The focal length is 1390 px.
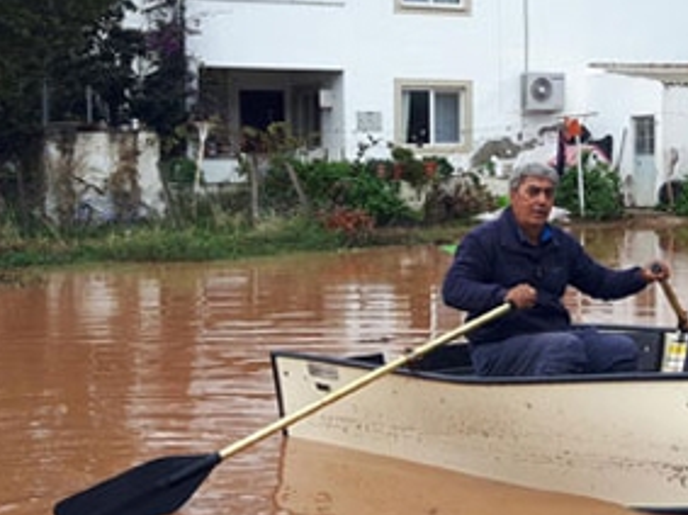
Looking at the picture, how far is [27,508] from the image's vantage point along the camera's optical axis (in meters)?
6.38

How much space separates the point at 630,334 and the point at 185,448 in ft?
7.90

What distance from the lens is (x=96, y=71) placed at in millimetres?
22978

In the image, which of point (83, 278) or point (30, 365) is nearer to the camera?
point (30, 365)

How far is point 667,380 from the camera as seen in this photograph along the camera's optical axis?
17.9ft

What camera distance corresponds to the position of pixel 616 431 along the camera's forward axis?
18.9ft

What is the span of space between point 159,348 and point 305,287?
399cm

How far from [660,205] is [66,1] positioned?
11.0m

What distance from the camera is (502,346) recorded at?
254 inches

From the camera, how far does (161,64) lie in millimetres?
23552

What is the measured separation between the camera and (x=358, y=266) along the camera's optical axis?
55.7ft

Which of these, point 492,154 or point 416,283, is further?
point 492,154

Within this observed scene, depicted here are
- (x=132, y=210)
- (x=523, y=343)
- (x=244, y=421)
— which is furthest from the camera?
(x=132, y=210)

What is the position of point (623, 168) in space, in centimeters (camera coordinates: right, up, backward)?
(529, 169, -2607)

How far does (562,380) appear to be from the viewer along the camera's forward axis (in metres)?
5.80

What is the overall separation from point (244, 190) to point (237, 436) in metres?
13.5

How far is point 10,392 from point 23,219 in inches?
379

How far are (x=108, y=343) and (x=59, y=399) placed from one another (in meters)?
2.18

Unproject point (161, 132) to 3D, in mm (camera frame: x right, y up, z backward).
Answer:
(-2909, 2019, -22984)

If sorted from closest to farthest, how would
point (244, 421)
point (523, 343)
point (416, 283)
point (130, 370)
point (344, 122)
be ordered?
point (523, 343)
point (244, 421)
point (130, 370)
point (416, 283)
point (344, 122)

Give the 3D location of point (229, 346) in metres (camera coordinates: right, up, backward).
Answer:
(-0.86, -0.68, -10.82)

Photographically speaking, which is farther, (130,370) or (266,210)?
(266,210)

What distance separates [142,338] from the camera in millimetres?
11306
